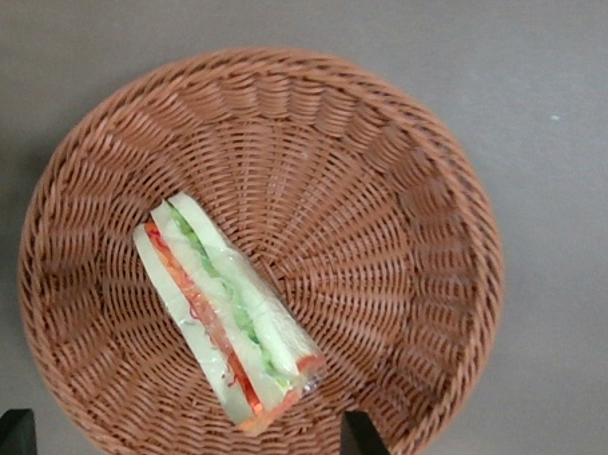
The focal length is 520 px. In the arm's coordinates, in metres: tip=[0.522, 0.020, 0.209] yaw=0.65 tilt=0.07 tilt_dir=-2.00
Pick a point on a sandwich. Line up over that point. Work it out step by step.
Sandwich: at (261, 362)
Spot straight below the gripper: (221, 304)
Error right in the image ≈ 0.021 m
Error up in the image ≈ -0.021 m
Image right, in the arm's axes = (cos(yaw), sin(yaw)) = (cos(0.65), sin(0.65)) = (0.796, 0.605)
Image up, in the arm's axes = (-sin(yaw), cos(yaw)) = (-0.605, 0.796)
Move = error right * image right + error up * image up = 0.021 * (0.796, 0.605) + (-0.021) * (-0.605, 0.796) = (0.029, -0.004) m
Goal = tip + move = (0.522, 0.020) + (0.029, -0.004) = (0.551, 0.016) m
Distance to move = sqrt(0.029^2 + (-0.004)^2) = 0.029 m
Lined up already (within 0.02 m)? 0.029 >= 0.02, so no
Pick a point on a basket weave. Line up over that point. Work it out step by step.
Basket weave: at (332, 179)
Spot straight below the gripper: (221, 304)
Error right in the image ≈ 0.068 m
Error up in the image ≈ 0.063 m
Image right, in the arm's axes = (cos(yaw), sin(yaw)) = (cos(0.65), sin(0.65)) = (0.796, 0.605)
Image up, in the arm's axes = (-sin(yaw), cos(yaw)) = (-0.605, 0.796)
Move = error right * image right + error up * image up = 0.068 * (0.796, 0.605) + 0.063 * (-0.605, 0.796) = (0.016, 0.091) m
Goal = tip + move = (0.522, 0.020) + (0.016, 0.091) = (0.538, 0.111) m
Distance to move = sqrt(0.016^2 + 0.091^2) = 0.092 m
Lined up already (within 0.02 m)? 0.092 >= 0.02, so no
